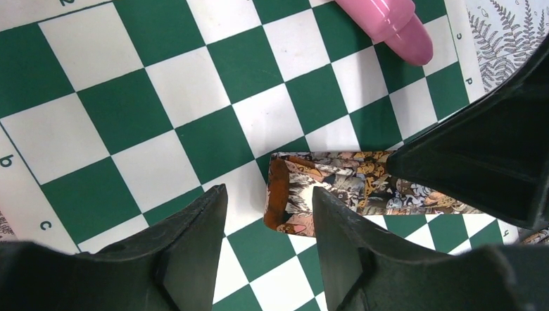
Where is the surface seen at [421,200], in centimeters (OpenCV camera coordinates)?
(10.5, 3.2, 21.6)

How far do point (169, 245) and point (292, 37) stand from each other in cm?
15.8

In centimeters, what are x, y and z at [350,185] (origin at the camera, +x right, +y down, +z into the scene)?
(4.4, 1.7, 17.7)

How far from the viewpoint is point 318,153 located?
0.642ft

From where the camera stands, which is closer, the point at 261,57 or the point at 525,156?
the point at 525,156

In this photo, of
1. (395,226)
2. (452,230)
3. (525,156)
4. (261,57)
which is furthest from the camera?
(452,230)

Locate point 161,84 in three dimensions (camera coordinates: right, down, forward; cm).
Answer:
(-6.4, -4.0, 17.0)

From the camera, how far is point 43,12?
14.8 centimetres

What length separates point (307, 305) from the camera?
0.22 meters

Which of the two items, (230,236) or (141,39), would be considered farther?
(230,236)

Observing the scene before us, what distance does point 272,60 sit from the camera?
190 mm

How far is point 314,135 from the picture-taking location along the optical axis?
0.20 meters

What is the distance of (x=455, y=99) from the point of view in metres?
0.24

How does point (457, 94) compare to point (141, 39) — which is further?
point (457, 94)

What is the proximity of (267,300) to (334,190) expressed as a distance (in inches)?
3.70

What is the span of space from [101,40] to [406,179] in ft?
0.63

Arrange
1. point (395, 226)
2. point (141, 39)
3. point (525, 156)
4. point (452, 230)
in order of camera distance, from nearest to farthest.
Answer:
1. point (525, 156)
2. point (141, 39)
3. point (395, 226)
4. point (452, 230)

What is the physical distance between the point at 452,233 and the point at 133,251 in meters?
0.27

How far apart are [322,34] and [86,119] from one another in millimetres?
151

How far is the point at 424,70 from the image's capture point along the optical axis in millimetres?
231

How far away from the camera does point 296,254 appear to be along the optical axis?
8.25 inches

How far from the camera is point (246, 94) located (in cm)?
18.7

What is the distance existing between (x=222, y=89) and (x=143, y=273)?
0.14 meters
